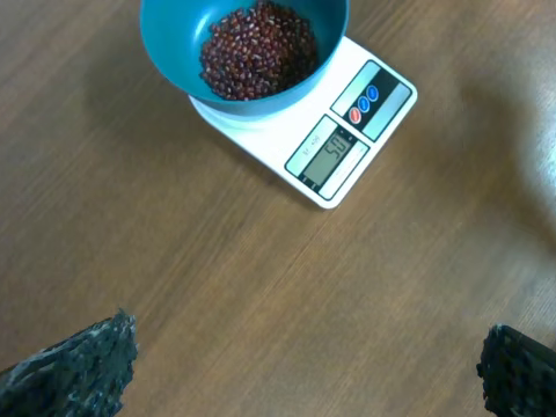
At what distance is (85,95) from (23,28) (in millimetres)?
117

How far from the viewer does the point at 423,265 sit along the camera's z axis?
34.4cm

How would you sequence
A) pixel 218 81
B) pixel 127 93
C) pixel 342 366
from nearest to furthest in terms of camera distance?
pixel 342 366 → pixel 218 81 → pixel 127 93

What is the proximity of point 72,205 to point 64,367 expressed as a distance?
369mm

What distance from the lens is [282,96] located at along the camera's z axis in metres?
0.285

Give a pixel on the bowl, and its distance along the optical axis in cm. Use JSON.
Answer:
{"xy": [242, 52], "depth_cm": 35.8}

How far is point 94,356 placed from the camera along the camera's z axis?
0.082 m

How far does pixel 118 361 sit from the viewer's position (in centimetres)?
9.2

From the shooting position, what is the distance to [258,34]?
0.359 metres

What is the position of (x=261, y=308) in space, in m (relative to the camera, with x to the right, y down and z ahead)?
(-0.015, 0.094, 0.356)

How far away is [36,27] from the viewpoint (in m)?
0.449

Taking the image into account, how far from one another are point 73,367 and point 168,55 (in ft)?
0.992

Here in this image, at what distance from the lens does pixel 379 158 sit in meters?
0.369

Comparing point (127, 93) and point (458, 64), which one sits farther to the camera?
point (127, 93)

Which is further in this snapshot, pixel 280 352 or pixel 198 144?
pixel 198 144

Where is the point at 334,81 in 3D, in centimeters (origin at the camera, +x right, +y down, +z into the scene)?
(5.6, -12.4, 36.5)

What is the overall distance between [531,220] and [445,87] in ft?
0.519

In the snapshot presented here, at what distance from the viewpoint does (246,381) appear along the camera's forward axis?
0.346 meters
